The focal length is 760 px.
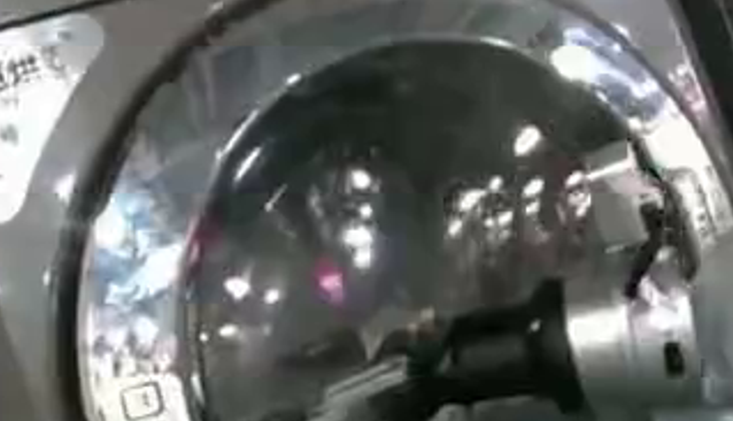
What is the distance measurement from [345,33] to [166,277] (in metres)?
0.230

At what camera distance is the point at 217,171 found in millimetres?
549

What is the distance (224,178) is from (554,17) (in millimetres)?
303

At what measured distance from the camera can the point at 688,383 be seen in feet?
1.150

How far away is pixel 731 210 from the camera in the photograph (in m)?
0.653

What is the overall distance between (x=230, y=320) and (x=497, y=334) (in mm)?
229

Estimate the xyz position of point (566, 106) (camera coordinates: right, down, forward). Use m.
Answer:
(0.164, -0.083, 0.634)

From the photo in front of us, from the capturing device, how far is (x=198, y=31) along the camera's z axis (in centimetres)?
55.4

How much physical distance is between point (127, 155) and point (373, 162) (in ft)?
0.605

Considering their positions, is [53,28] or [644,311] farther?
[53,28]

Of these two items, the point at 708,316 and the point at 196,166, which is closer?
the point at 708,316

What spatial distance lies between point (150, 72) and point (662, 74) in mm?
421

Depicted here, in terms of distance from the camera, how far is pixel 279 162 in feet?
1.871

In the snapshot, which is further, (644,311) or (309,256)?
(309,256)

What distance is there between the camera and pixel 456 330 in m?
0.407

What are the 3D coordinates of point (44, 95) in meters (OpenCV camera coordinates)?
(-0.216, -0.076, 0.517)

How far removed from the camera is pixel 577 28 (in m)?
0.641

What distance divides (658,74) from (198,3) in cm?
38.2

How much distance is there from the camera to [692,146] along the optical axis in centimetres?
64.9

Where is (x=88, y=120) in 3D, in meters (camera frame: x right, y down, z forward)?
(-0.189, -0.060, 0.522)

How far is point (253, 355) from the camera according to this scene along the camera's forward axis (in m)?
0.548
